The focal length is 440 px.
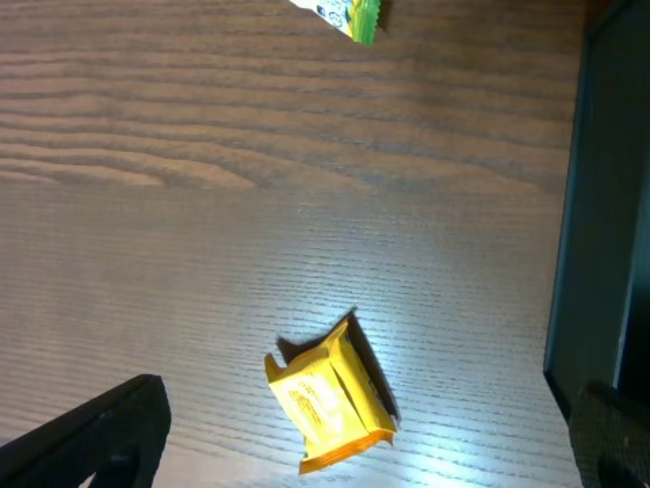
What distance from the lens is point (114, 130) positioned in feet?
0.932

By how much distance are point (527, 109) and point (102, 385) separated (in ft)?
1.063

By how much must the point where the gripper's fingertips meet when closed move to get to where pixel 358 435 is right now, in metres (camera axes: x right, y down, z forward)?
(0.011, 0.074, 0.152)

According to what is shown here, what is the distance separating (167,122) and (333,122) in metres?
0.103

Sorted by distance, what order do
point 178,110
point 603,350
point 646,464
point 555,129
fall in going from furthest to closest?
point 178,110
point 555,129
point 603,350
point 646,464

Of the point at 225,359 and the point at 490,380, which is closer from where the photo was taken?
the point at 490,380

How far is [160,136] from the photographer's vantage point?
0.276 meters

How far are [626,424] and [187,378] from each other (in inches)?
10.84

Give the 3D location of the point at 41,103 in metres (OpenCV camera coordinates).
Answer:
(-0.179, -0.089, 0.295)

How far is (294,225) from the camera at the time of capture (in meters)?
0.263

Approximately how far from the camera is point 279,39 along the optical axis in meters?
0.248

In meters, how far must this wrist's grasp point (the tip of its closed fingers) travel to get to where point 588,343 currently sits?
0.136

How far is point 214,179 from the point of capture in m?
0.271

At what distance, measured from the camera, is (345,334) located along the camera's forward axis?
0.251 m

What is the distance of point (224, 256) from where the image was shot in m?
0.278

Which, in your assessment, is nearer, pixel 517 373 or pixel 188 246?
pixel 517 373

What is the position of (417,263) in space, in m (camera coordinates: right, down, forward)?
(0.053, 0.011, 0.247)

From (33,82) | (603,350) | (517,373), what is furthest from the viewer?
(33,82)

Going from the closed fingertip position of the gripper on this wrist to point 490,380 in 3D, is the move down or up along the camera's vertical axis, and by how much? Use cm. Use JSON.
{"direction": "down", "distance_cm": 4.5}

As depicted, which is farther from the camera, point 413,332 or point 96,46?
point 96,46

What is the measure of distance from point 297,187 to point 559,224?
14.7cm

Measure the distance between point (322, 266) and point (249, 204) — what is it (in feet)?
0.188

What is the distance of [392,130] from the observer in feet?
0.784

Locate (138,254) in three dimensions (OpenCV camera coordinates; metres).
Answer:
(-0.119, 0.006, 0.294)

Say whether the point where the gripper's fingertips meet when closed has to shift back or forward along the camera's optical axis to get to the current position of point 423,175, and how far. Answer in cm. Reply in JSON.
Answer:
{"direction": "forward", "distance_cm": 14.3}

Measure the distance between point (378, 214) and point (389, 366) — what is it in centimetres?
9.1

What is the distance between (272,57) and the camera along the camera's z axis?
25.0 centimetres
